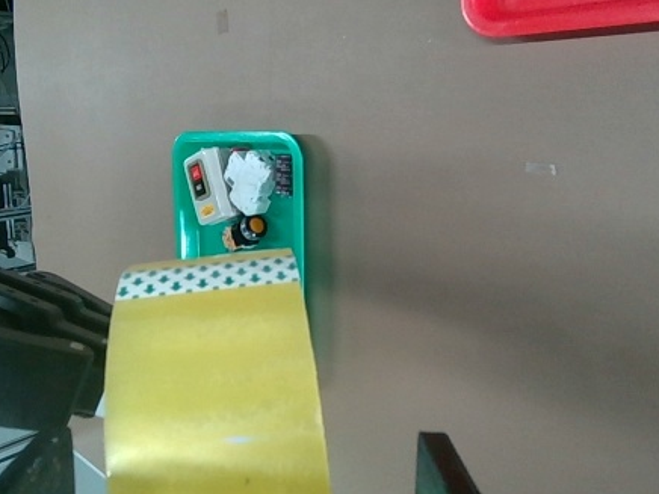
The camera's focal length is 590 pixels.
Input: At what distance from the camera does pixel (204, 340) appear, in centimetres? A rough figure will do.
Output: It's about 15 centimetres away.
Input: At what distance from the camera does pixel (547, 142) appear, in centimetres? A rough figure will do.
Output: It's about 55 centimetres away.
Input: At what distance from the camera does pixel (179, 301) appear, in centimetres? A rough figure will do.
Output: It's about 16 centimetres away.
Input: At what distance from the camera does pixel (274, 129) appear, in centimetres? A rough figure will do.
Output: It's about 77 centimetres away.
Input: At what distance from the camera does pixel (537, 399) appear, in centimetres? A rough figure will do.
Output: It's about 60 centimetres away.
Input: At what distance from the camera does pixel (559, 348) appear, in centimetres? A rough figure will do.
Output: It's about 57 centimetres away.
